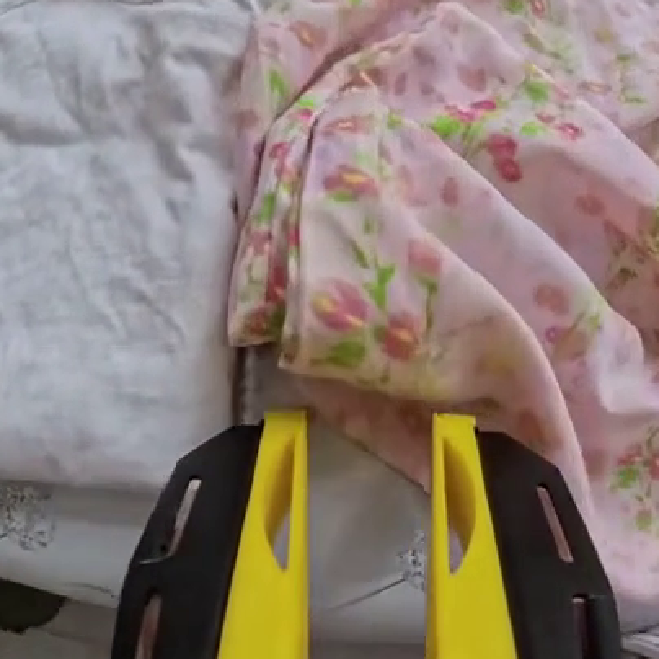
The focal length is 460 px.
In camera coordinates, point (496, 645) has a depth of 2.2 inches.
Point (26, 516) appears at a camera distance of 7.5 inches.
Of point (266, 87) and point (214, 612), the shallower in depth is point (214, 612).
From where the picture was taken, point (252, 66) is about 7.9 inches away.
